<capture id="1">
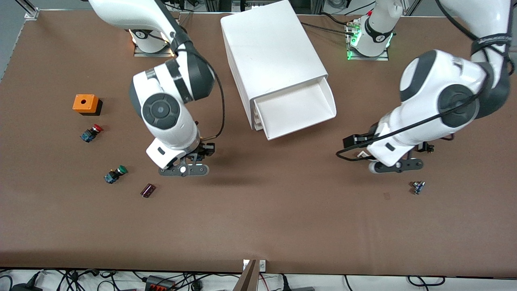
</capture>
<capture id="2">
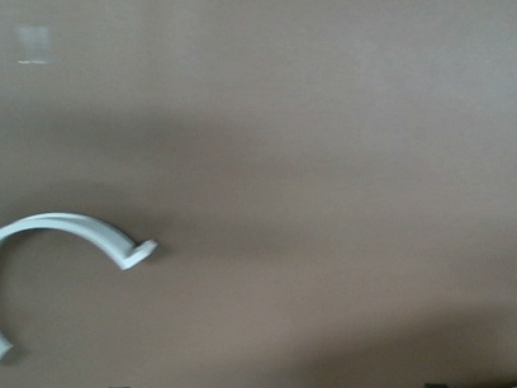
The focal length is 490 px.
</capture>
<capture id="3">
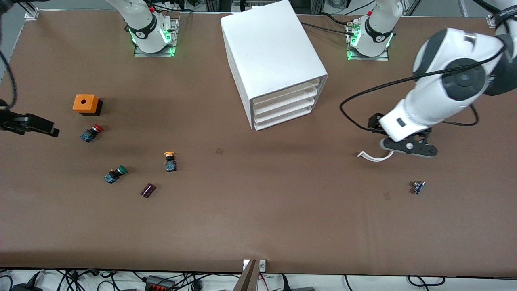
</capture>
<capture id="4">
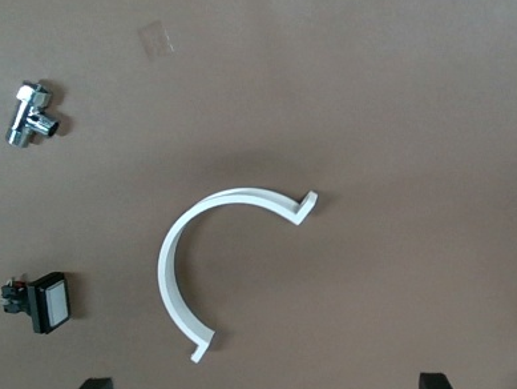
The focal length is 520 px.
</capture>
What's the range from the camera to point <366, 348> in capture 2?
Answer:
Looks like 18.7 inches.
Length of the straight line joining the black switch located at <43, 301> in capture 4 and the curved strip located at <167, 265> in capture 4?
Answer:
Roughly 4.8 inches in a straight line.
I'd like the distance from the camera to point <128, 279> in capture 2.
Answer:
The depth is 18.4 inches.
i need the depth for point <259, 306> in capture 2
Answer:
18.5 inches or so.
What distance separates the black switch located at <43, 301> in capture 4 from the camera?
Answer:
The black switch located at <43, 301> in capture 4 sits about 19.6 inches away.
